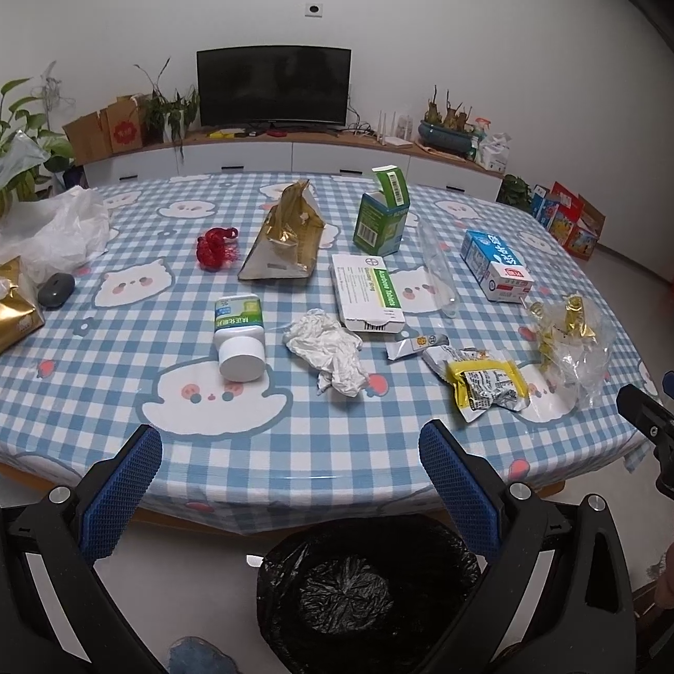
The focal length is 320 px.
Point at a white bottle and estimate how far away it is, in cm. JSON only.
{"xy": [239, 319], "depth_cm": 25.6}
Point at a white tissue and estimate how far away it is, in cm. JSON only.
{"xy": [317, 338], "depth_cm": 27.8}
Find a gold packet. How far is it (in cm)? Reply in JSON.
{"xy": [285, 249], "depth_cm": 30.5}
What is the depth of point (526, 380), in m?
0.270
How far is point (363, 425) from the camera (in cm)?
24.1
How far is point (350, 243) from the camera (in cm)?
41.7
